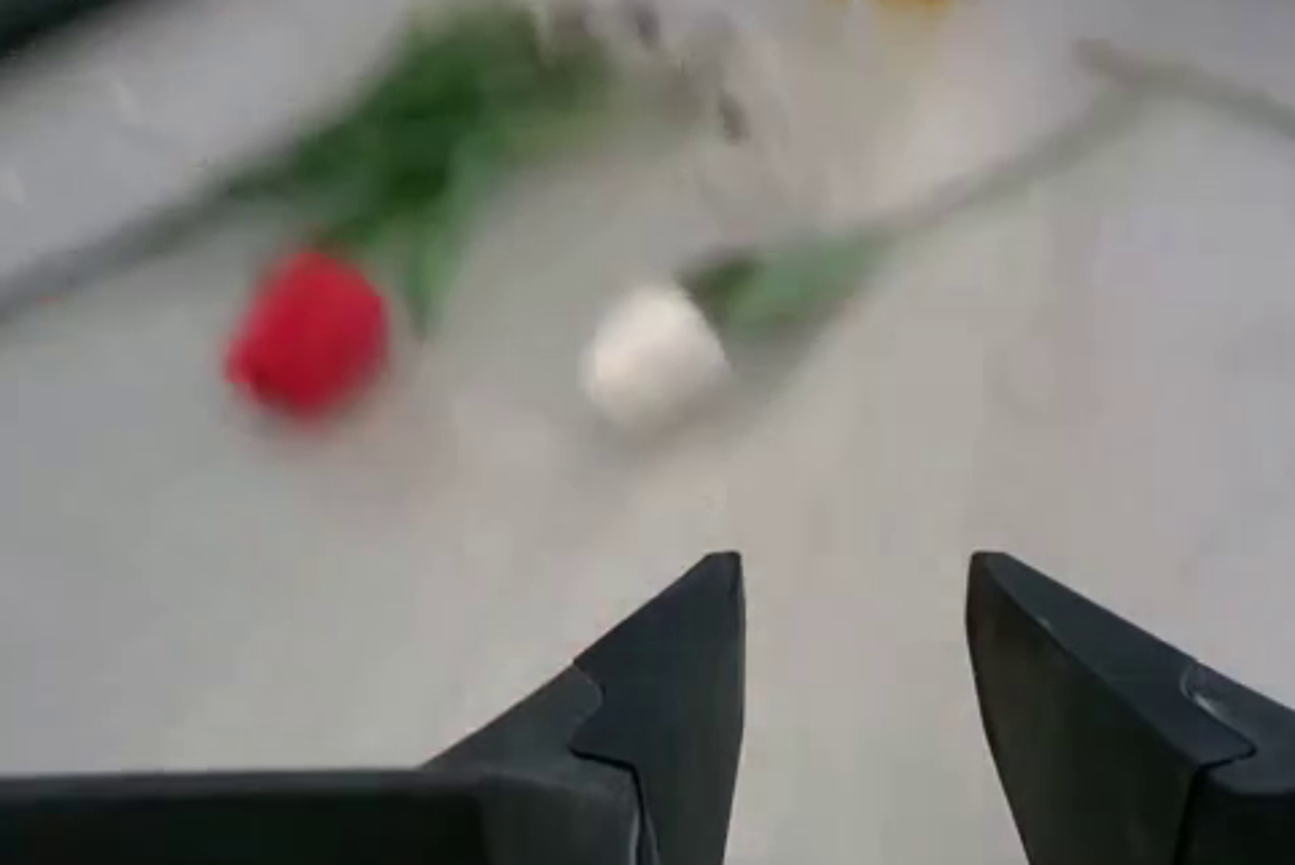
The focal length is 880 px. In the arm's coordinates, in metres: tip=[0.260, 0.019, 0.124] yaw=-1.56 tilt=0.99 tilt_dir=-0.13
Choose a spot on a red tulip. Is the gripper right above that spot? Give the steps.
Red tulip: pixel (310, 330)
Spot straight below the gripper: (708, 818)
Gap right in the picture ~ -0.119 m
Gap up in the picture ~ 0.114 m
Picture right, in the arm's axes = (cos(yaw), sin(yaw)) = (cos(-1.56), sin(-1.56)) = (0.011, -1.000)
Picture up, in the arm's axes = (-sin(yaw), cos(yaw)) = (1.000, 0.011)
Move = gap right * picture right + gap up * picture up = -0.119 * (0.011, -1.000) + 0.114 * (1.000, 0.011) = (0.113, 0.120) m
Goal = tip + move = (0.260, 0.019) + (0.113, 0.120) = (0.373, 0.139) m
Distance to move = sqrt(0.113**2 + 0.120**2) = 0.165 m
Lined up (within 0.02 m)? 0.165 >= 0.02, so no
